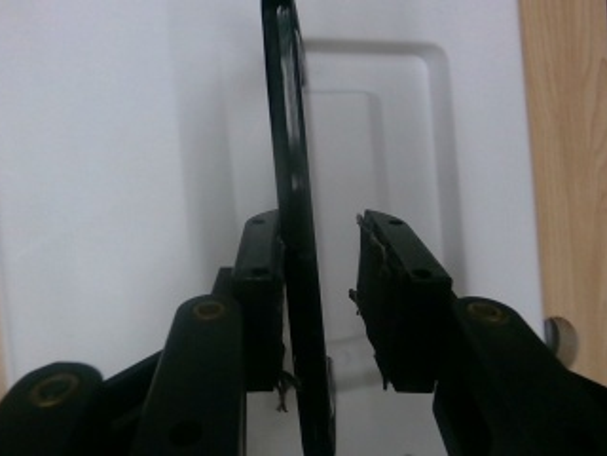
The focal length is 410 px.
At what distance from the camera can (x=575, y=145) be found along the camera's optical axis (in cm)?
35.3

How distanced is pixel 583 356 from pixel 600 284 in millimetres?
63

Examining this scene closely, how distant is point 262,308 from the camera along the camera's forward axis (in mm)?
76

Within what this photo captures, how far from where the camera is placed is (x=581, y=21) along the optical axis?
35.4 cm

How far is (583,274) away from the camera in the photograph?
0.36 meters

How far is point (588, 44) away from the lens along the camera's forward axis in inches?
14.03

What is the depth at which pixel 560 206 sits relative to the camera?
13.71 inches

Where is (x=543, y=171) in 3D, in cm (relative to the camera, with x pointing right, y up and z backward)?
(19.4, 4.5, -34.2)

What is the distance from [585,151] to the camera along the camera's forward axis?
356 mm

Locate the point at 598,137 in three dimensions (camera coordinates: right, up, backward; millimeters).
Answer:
(250, 77, -361)

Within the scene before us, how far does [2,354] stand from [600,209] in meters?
0.45

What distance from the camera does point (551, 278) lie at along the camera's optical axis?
345mm
